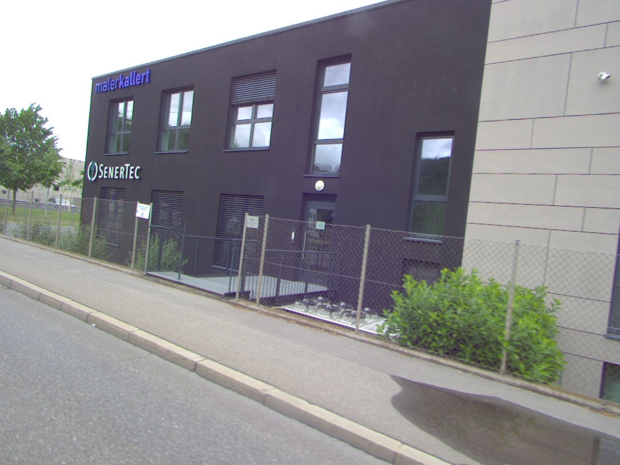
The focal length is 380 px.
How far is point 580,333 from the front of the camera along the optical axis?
23.6 ft

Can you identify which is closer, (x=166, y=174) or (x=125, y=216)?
(x=125, y=216)

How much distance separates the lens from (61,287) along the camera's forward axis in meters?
6.91

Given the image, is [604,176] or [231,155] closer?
[604,176]

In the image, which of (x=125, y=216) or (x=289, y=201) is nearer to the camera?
(x=125, y=216)

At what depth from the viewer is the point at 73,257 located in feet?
34.5

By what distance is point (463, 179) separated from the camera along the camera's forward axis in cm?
860

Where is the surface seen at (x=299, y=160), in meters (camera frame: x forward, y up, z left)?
(11.32, 2.05, 0.30)

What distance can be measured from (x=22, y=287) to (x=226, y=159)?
24.5 ft

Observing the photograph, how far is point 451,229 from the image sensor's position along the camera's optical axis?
868 centimetres

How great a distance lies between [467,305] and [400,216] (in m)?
4.44

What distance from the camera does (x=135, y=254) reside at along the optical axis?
9.08 meters

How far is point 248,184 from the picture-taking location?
491 inches

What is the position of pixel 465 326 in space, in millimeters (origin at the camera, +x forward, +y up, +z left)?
(4817, -1156, -1983)

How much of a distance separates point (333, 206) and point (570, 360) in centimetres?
640

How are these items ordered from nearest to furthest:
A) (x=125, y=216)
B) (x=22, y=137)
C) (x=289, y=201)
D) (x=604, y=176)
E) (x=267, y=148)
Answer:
1. (x=604, y=176)
2. (x=125, y=216)
3. (x=289, y=201)
4. (x=267, y=148)
5. (x=22, y=137)

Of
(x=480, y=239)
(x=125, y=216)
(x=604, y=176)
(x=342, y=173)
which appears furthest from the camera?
(x=342, y=173)

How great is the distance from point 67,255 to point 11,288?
4015 mm

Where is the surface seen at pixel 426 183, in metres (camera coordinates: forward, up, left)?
(11.68, 1.44, -3.59)

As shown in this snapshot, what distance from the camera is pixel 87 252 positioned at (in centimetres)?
1242

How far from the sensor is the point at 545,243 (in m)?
7.62

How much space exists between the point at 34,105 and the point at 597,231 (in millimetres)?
38109

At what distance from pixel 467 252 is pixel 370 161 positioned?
3303 millimetres
